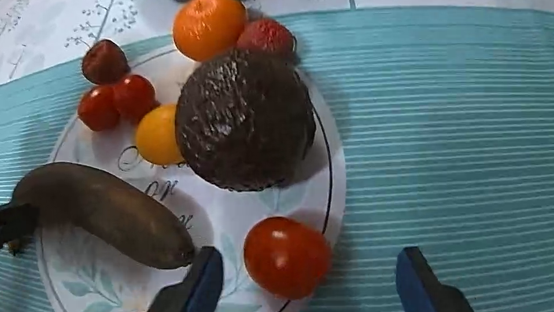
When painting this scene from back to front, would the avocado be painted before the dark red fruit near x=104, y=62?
no
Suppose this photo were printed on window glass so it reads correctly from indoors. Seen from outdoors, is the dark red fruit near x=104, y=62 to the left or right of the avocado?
right
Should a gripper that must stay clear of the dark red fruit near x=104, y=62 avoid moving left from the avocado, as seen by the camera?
yes
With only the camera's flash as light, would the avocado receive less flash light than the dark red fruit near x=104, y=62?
no
